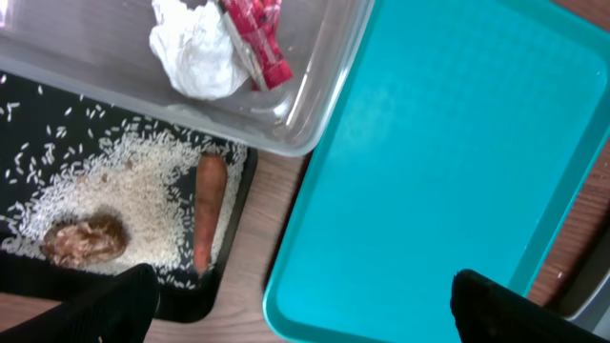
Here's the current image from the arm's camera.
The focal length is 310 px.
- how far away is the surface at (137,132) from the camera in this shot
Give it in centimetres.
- 27.8 cm.
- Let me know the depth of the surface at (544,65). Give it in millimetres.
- 326 mm.
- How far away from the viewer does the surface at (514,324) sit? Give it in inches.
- 2.7 in.
